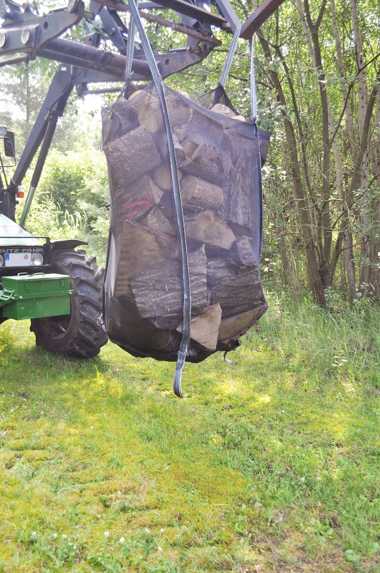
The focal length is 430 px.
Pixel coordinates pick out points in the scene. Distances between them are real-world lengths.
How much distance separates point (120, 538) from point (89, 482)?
1.61 feet

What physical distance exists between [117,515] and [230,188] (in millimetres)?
1654

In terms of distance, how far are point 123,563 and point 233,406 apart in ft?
5.40

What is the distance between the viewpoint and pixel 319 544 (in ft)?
6.47

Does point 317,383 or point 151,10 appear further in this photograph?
point 317,383

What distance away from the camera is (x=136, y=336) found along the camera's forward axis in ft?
4.99

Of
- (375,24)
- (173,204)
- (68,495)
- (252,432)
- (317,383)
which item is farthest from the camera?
(375,24)

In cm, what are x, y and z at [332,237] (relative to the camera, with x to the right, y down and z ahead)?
(180, -62, 542)

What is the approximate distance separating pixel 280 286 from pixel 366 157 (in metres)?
1.87

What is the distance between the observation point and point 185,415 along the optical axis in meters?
3.14

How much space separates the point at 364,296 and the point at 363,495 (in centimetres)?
274

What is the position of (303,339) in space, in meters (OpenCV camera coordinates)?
(1.14, 0.53, 4.30)

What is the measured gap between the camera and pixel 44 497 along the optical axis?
86.7 inches

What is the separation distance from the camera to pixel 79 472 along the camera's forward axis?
244 cm

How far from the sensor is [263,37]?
4836 millimetres

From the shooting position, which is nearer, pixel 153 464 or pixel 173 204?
pixel 173 204

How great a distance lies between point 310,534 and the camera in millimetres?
2031

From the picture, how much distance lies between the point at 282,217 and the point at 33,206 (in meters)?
6.61

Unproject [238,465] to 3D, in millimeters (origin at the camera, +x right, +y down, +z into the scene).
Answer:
(287, 1065, 2553)

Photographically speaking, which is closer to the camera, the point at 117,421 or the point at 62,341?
the point at 117,421

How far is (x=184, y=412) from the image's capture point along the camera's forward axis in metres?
3.18

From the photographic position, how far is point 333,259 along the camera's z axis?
5191 mm

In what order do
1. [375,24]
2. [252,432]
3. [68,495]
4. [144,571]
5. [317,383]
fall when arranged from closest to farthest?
[144,571] → [68,495] → [252,432] → [317,383] → [375,24]
